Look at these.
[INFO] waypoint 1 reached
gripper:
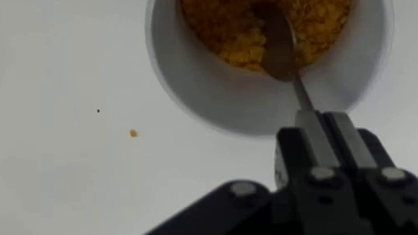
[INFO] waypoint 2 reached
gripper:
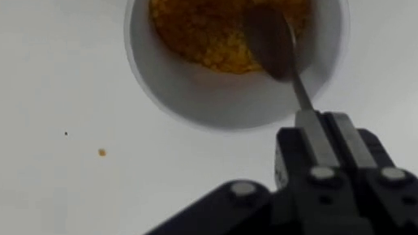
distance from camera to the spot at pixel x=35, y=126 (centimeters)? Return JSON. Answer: {"result_cm": 35.0}
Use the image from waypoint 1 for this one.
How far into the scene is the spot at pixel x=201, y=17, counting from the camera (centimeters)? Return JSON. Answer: {"result_cm": 27.6}
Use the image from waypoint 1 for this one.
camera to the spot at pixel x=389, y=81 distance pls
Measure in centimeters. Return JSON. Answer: {"result_cm": 32.0}
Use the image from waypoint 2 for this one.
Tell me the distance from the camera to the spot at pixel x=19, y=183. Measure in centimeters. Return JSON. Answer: {"result_cm": 36.8}
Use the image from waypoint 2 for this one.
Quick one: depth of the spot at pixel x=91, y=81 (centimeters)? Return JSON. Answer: {"result_cm": 33.7}
